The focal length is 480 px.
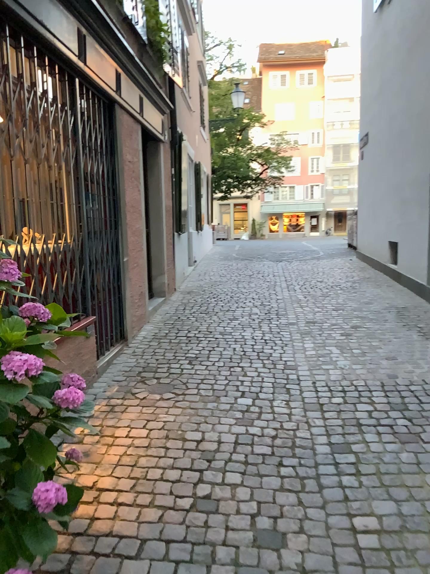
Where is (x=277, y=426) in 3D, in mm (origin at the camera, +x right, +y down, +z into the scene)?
(370, 844, 2766)

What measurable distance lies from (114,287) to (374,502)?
108 inches

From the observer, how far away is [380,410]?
289 centimetres

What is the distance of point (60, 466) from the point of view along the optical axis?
154 cm

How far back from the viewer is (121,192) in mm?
4199

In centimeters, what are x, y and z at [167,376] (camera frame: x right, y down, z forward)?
(-34, 72, 356)

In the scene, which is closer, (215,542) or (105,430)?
(215,542)

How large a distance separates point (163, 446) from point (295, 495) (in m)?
0.76

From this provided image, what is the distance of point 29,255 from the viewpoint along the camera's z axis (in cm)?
265

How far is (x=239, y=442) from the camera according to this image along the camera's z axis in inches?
102

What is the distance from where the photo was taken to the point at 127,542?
1.81 metres

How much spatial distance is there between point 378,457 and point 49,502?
178cm

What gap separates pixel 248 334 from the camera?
15.4 ft

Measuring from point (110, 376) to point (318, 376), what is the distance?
1.54m

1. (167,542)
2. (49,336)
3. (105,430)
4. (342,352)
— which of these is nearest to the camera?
(49,336)

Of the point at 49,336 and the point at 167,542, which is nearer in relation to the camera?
the point at 49,336

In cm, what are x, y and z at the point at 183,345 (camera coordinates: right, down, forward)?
(-28, 59, 436)

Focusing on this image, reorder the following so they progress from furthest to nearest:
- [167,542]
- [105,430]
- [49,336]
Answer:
1. [105,430]
2. [167,542]
3. [49,336]

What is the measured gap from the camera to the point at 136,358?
13.0 feet

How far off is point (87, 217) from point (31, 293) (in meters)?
1.00

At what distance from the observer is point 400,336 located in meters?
4.37

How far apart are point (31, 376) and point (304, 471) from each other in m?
1.48

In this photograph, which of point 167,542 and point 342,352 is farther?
point 342,352
